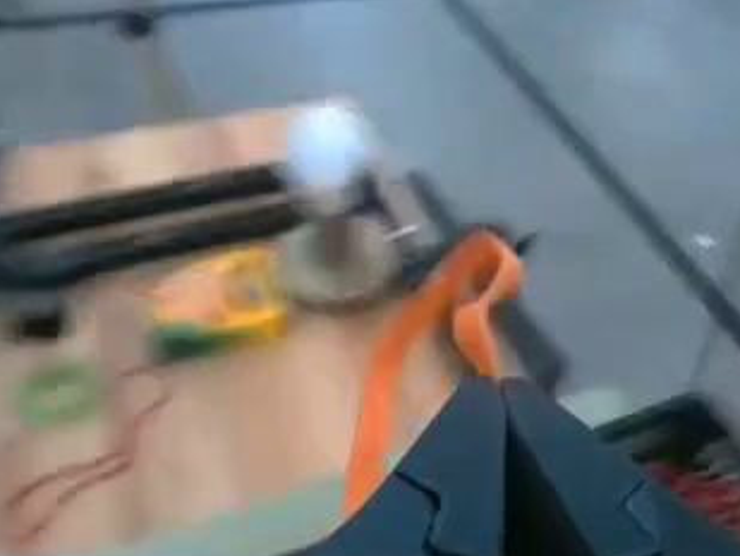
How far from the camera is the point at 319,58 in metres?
2.489

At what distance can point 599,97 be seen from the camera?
242.8cm

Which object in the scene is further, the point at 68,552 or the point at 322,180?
the point at 322,180

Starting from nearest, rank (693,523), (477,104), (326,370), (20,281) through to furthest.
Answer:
(693,523), (20,281), (326,370), (477,104)

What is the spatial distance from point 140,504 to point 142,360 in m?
0.115

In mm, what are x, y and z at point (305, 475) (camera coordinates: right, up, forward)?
(-42, -131, 520)

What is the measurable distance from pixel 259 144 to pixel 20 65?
1.893 meters

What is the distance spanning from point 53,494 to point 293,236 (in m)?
0.261

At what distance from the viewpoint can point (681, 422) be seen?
0.319 metres

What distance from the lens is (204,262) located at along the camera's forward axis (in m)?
0.611

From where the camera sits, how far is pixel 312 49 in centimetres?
252.3

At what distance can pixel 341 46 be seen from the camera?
2.546 metres

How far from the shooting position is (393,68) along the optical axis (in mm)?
2471

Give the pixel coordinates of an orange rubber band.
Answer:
[377,406]

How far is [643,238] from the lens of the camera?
1969 mm

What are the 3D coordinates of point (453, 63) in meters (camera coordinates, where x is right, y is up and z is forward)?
(0.277, 0.700, 2.518)

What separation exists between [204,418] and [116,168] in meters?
0.282

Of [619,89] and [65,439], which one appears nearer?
[65,439]
